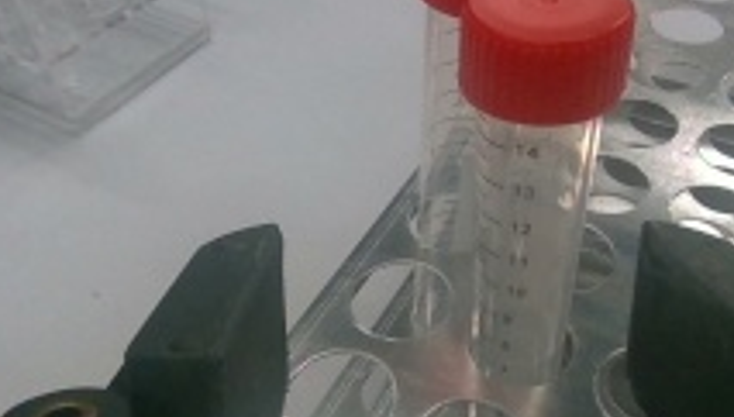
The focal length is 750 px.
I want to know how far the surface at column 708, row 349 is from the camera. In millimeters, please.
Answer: 81 millimeters.
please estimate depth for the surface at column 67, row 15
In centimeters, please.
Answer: 29.4 centimeters.
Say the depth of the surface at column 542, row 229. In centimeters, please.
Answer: 10.4 centimeters.
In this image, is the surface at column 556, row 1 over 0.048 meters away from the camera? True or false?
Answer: True.
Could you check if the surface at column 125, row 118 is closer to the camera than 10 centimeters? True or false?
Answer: False.
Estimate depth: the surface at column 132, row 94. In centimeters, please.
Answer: 31.7 centimeters.
